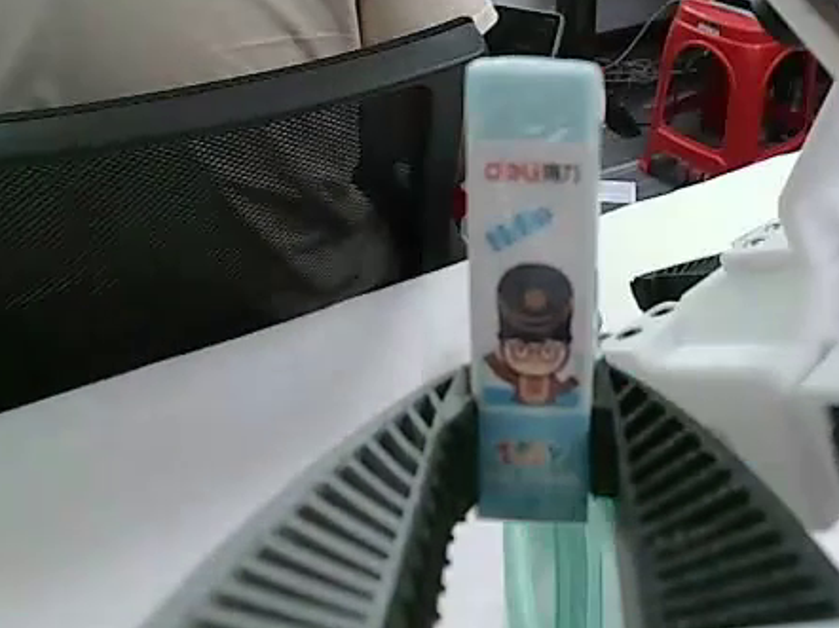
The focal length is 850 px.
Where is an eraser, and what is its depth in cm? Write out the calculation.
Position in the image: (536, 257)
Endpoints: (523, 521), (537, 60)
Size in the image = sqrt((537 - 523)^2 + (521 - 60)^2) = 461 px
True size ≈ 6.7 cm
Distance from the camera = focal length * true size / size in the image = 850 * 6.7 / 461 = 12.4 cm
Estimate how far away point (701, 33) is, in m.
1.898
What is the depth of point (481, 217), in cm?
12.0
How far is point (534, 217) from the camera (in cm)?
11.9
